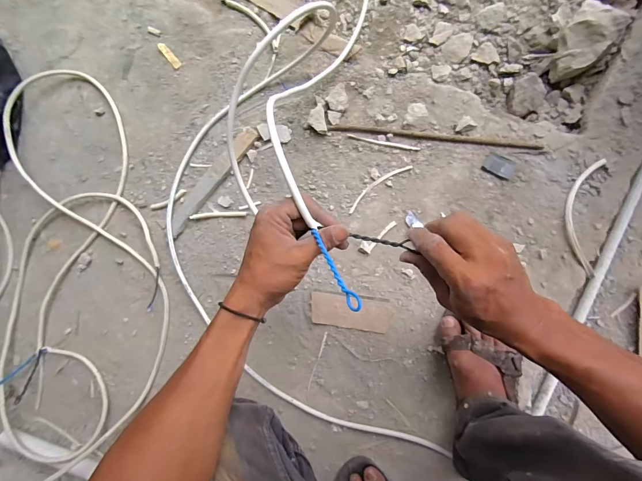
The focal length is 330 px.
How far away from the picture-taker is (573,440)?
26.2 cm

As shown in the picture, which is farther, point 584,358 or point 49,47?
point 49,47

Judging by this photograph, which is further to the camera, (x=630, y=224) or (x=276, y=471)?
(x=630, y=224)

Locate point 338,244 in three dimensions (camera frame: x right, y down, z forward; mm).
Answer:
(19, 4, 357)

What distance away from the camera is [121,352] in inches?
26.02

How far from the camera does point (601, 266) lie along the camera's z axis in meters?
0.57

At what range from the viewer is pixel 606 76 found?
550mm

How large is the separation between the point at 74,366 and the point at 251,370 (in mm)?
371

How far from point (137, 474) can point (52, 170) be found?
688 millimetres

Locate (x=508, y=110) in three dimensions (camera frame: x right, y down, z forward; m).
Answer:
(0.332, -0.230, 0.588)

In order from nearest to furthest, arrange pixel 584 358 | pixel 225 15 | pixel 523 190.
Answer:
1. pixel 584 358
2. pixel 523 190
3. pixel 225 15

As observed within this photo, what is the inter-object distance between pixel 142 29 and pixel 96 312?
576mm

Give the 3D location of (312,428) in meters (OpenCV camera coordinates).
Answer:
(-0.016, 0.339, 0.600)

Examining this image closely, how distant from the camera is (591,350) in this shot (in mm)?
291

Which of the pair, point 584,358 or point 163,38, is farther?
point 163,38

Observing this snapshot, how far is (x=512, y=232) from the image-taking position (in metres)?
0.56

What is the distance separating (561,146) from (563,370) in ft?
1.36

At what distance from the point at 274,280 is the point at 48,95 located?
0.73m

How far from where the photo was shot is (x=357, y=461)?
0.58 m

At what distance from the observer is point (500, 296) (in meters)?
0.29

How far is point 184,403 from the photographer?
0.983 ft

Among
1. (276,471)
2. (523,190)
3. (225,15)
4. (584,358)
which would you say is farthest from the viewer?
(225,15)

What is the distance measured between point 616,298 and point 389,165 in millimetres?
458
